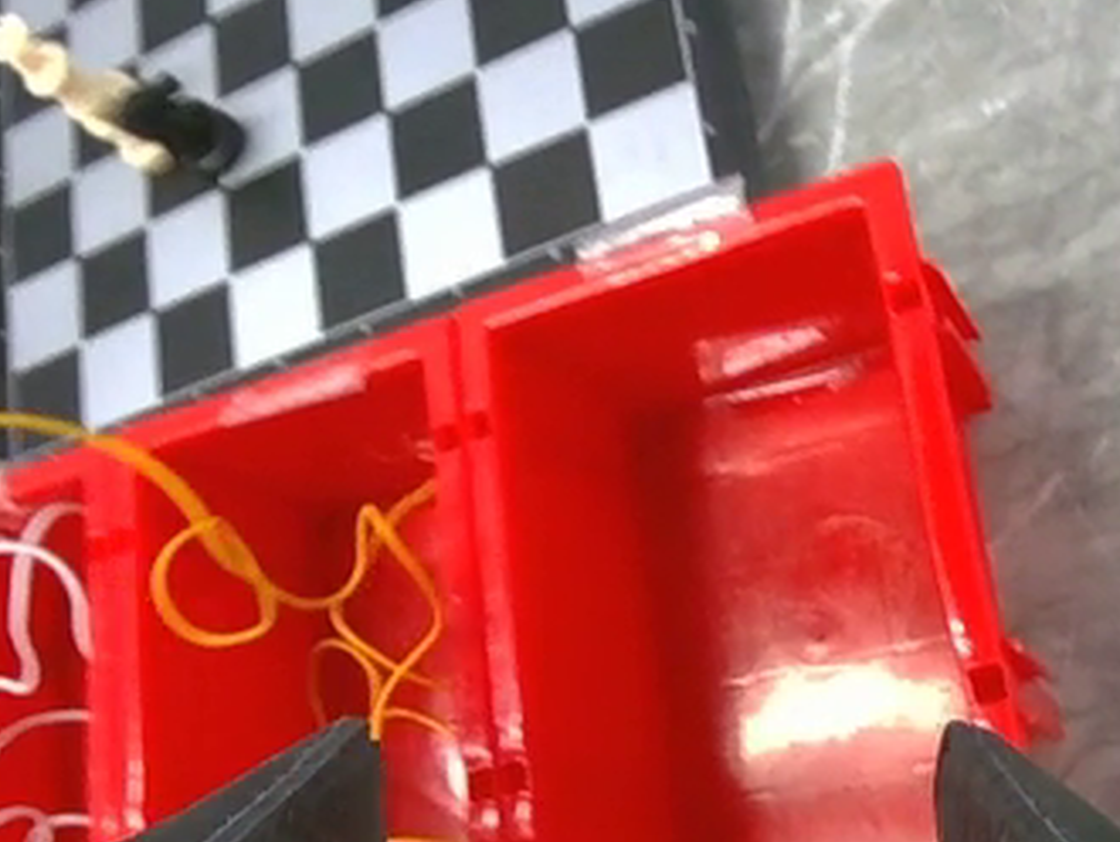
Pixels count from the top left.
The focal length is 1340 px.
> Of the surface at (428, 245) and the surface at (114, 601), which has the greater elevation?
the surface at (114, 601)
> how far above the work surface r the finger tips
roughly 21.3 centimeters
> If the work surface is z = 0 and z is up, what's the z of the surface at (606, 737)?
roughly 4.5 centimeters
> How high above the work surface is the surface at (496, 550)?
roughly 8.1 centimeters
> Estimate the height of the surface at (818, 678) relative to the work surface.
roughly 0.0 centimeters
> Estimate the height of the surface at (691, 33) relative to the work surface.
roughly 2.0 centimeters
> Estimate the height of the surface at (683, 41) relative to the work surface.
roughly 2.0 centimeters
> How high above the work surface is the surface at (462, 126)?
roughly 2.1 centimeters
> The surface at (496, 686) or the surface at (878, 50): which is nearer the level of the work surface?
the surface at (878, 50)
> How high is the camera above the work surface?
roughly 34.8 centimeters
